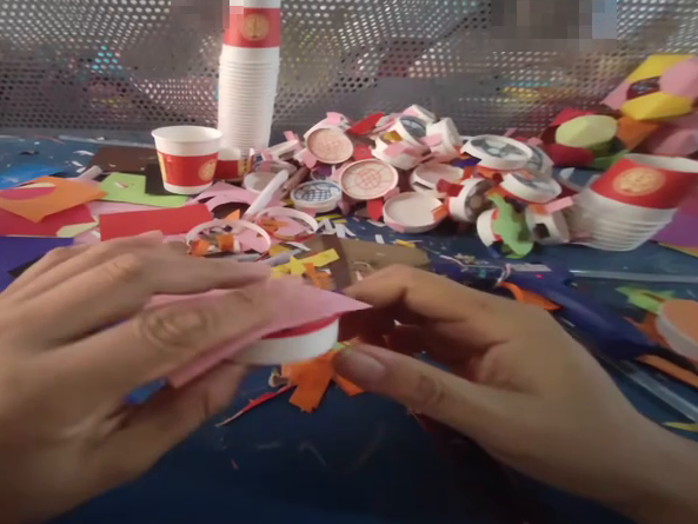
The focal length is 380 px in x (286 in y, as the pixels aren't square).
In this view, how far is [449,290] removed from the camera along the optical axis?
17.2 cm

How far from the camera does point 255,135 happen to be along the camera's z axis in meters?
0.47

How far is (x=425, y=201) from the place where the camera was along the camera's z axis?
0.41m

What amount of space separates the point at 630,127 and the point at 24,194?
2.393ft

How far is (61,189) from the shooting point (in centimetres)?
32.1

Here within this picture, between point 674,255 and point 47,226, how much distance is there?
1.905 feet

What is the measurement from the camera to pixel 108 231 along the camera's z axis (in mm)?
297

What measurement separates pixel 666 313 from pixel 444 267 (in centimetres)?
14.7

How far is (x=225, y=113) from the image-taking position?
0.44m

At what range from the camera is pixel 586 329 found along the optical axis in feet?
1.05

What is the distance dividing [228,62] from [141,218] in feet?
0.87

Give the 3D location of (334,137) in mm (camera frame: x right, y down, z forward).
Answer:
(-15, -171, 396)

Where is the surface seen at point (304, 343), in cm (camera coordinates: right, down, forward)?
(-1.6, 3.7, 13.7)

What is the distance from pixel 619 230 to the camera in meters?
0.43

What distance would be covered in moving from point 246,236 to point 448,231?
0.660 ft

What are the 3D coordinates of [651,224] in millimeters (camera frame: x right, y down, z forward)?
(249, -47, 430)

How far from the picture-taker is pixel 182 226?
0.33m
